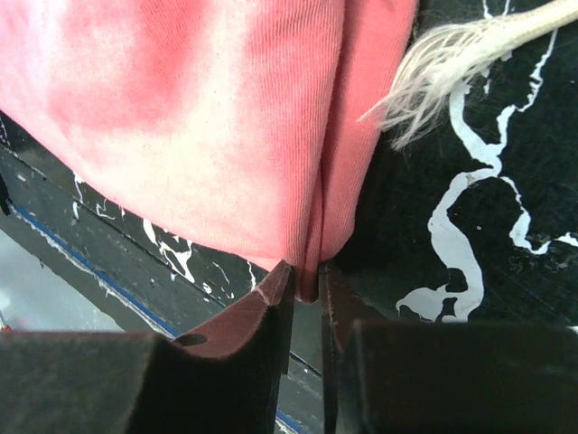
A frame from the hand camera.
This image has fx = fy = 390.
pixel (254, 301) range from camera: 9.9cm
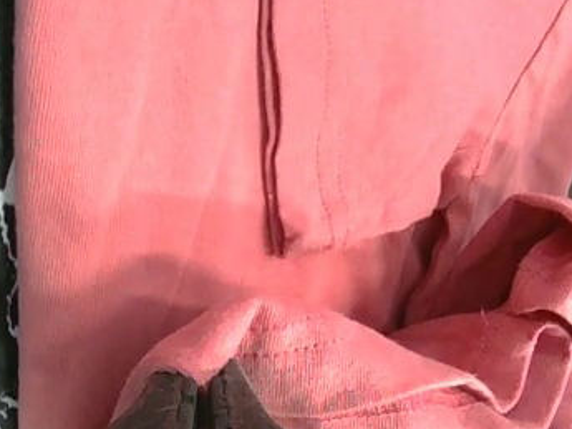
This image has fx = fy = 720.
pixel (164, 330) range from camera: 16.9cm
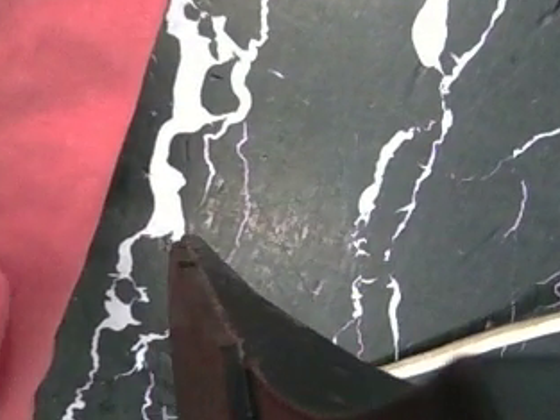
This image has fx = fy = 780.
pixel (523, 324) range from camera: 22.7cm
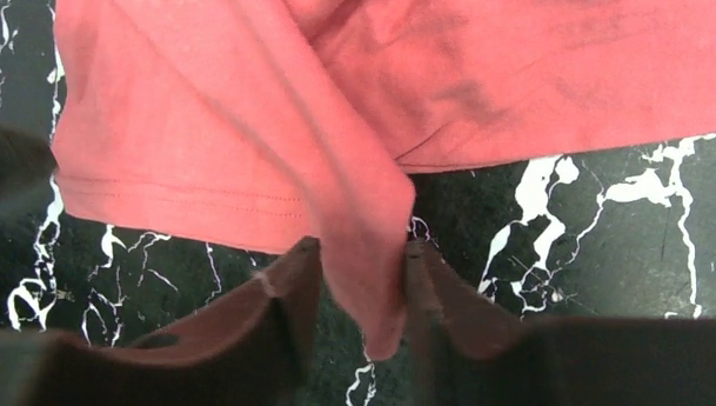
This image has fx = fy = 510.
pixel (367, 393) range from camera: 20.7cm
